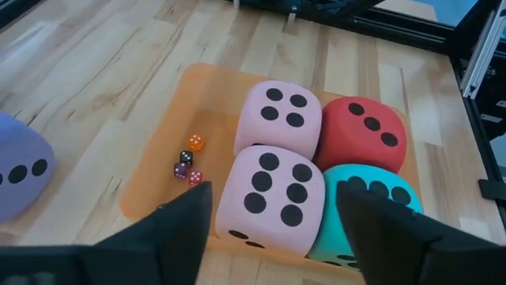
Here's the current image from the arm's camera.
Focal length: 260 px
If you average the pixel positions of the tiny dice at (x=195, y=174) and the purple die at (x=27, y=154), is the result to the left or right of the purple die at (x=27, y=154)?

right

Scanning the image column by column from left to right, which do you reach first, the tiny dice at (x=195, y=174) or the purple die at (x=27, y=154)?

the purple die

